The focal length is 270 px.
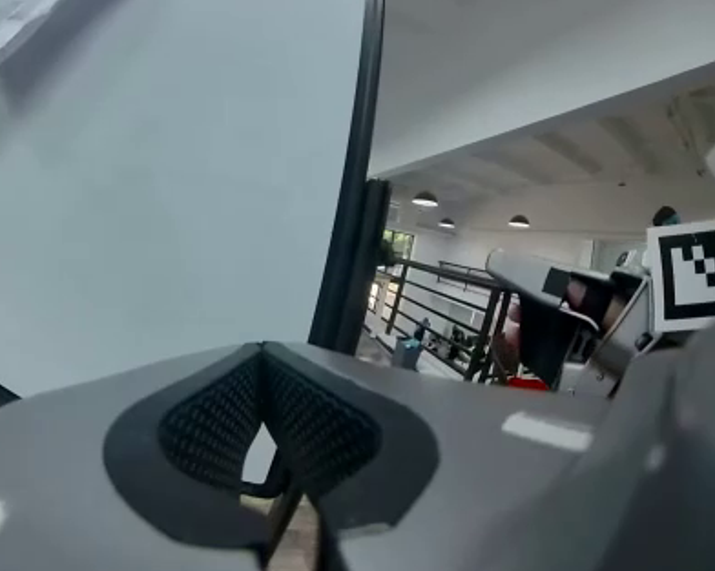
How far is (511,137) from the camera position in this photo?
224.0cm

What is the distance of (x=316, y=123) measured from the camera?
220 mm

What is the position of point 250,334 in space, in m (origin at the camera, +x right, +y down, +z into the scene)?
(-0.097, 0.050, 0.250)

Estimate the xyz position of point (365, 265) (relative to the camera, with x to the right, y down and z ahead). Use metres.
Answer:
(0.008, -0.018, 0.263)

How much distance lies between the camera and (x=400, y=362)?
2.801m

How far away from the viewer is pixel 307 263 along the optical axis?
0.249 meters

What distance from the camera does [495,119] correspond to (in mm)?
2260

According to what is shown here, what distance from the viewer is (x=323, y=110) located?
0.219 m

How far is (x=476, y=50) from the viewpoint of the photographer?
225.8 centimetres

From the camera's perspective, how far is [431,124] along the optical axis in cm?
300.8

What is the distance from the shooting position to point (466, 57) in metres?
2.388
